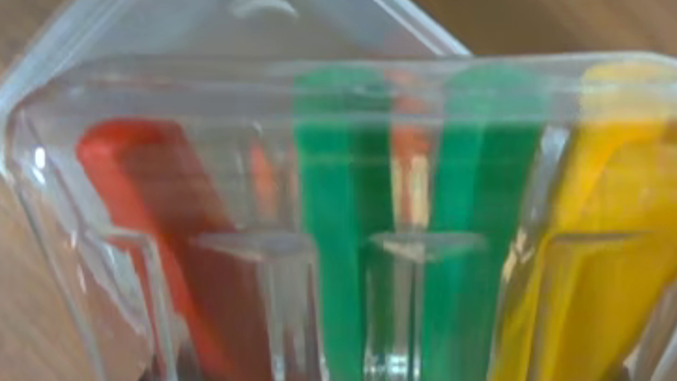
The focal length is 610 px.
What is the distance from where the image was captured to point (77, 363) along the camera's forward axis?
38.1cm

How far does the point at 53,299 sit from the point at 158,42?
0.17 meters

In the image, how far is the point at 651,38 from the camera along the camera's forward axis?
15.33 inches

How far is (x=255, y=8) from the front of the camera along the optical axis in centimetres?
38.6

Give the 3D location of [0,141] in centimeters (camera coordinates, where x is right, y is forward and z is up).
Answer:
(-20.7, 38.5, 3.1)

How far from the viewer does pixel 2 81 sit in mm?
385

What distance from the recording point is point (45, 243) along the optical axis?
375 mm

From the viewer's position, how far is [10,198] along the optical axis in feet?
1.26

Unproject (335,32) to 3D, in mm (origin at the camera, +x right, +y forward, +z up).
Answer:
(-1, 384, 101)

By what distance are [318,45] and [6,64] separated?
0.20 meters

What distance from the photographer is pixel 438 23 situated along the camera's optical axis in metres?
0.39

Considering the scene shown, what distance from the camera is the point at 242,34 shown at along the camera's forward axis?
1.265 feet

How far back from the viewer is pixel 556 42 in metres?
0.39

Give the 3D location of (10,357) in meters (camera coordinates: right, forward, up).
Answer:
(-0.195, 0.381, -0.099)
